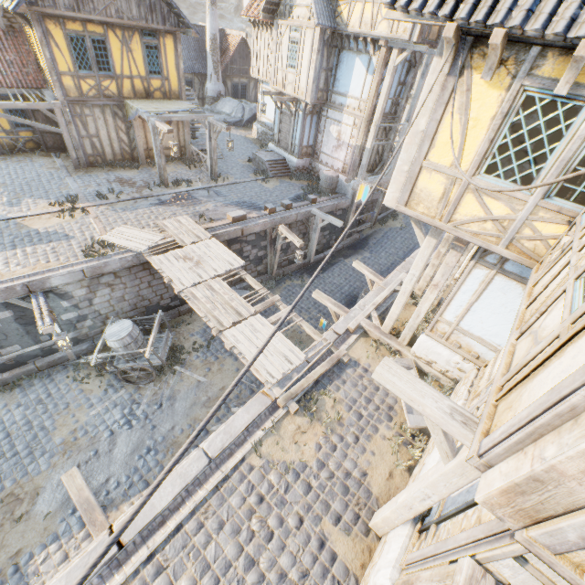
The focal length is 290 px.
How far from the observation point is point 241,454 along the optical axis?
19.4 ft

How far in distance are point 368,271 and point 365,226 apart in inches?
338

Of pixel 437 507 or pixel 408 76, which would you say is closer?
pixel 437 507

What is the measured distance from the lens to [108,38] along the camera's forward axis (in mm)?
12898

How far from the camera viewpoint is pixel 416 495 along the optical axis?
403 centimetres

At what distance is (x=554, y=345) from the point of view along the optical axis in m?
2.32

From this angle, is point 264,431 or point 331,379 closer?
point 264,431

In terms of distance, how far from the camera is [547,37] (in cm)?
366

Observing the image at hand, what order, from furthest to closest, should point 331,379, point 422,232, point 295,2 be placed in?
1. point 295,2
2. point 331,379
3. point 422,232

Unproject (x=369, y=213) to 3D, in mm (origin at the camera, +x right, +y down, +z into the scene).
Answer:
(4856, -4971, 18391)

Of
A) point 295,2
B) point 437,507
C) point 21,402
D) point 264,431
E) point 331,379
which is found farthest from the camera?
point 295,2

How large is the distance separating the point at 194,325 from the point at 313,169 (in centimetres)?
1187

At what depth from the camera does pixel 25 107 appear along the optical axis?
12547 millimetres

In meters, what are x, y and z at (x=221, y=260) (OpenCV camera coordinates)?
(-2.50, -1.15, 10.34)

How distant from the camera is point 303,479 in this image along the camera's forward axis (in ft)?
19.0

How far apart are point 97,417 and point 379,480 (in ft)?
28.3

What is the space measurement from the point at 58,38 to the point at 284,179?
1132cm

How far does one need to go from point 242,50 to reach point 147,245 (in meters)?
25.2

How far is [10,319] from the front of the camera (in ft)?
29.6

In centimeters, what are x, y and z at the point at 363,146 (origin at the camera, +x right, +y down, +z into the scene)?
(380, -782, 1568)

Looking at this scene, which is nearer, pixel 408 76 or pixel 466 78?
pixel 466 78

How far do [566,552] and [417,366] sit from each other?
660 centimetres

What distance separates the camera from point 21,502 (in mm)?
7488
